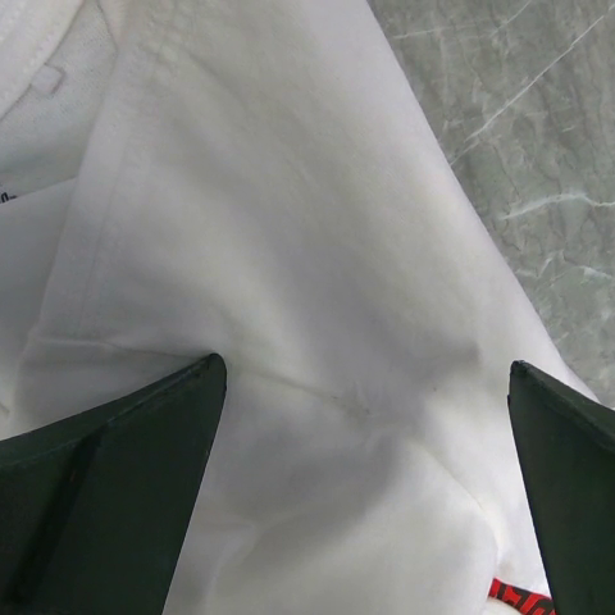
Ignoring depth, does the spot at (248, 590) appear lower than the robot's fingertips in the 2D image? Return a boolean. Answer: True
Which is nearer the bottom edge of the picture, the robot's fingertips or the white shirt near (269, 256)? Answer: The robot's fingertips
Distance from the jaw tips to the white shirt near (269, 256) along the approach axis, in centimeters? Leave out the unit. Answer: 2.2
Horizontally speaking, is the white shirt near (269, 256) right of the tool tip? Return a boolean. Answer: False
